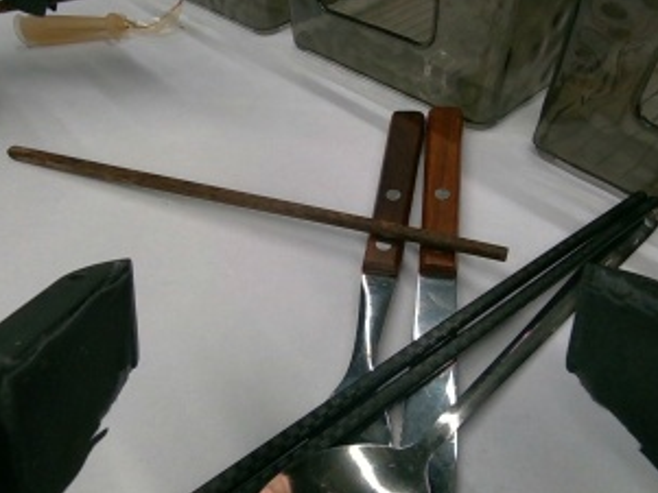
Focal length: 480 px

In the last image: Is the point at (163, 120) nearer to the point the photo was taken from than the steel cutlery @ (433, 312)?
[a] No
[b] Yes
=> a
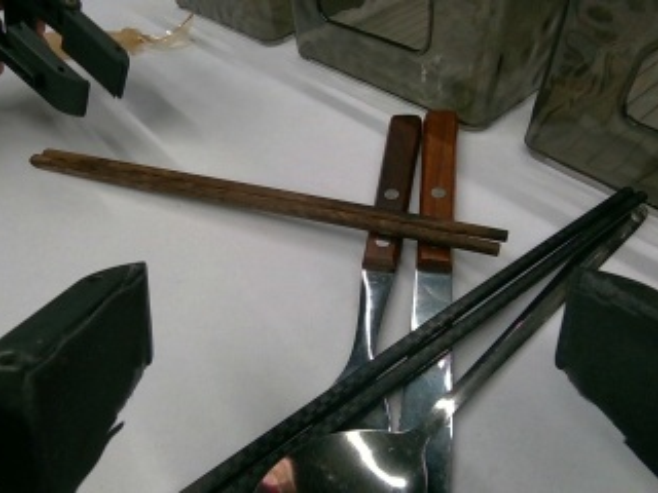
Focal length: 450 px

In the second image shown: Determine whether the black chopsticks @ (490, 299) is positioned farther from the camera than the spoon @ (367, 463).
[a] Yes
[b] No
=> a
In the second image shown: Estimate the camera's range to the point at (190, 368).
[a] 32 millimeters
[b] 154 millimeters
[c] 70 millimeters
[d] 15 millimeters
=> b
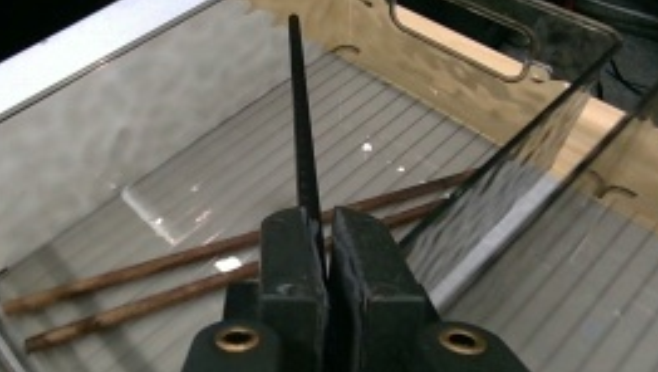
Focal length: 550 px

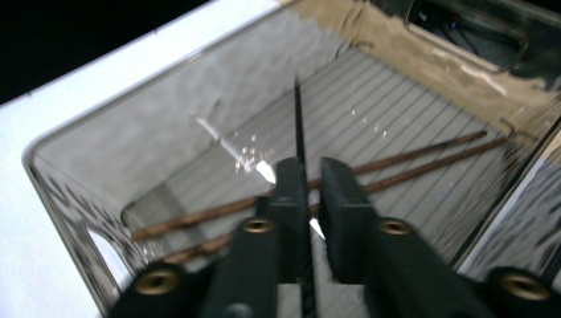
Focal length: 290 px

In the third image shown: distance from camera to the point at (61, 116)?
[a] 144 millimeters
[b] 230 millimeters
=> b
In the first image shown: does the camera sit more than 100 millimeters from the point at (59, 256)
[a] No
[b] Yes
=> b
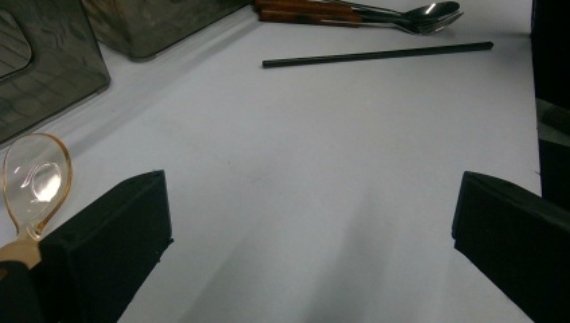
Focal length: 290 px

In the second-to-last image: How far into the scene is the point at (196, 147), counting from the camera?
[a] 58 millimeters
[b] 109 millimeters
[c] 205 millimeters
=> c
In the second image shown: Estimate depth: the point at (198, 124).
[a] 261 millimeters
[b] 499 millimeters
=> a
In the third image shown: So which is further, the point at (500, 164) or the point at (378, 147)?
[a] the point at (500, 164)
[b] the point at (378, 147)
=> b
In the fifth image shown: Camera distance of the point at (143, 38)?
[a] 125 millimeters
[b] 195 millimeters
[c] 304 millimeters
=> b
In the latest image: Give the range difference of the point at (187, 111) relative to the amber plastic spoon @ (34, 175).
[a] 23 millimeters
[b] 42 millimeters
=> b
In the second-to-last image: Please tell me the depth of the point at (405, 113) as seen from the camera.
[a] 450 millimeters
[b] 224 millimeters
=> b
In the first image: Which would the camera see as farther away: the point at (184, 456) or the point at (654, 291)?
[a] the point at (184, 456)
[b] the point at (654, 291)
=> a
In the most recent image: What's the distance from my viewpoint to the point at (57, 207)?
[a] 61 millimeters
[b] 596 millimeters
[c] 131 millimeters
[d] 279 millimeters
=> c
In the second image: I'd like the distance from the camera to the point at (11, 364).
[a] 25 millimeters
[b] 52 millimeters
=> b
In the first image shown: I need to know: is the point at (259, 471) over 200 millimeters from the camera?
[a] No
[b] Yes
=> a
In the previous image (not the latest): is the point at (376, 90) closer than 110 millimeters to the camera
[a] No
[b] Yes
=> a
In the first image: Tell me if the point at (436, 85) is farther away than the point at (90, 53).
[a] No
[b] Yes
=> a
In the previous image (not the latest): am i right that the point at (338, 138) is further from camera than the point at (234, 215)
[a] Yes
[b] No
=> a
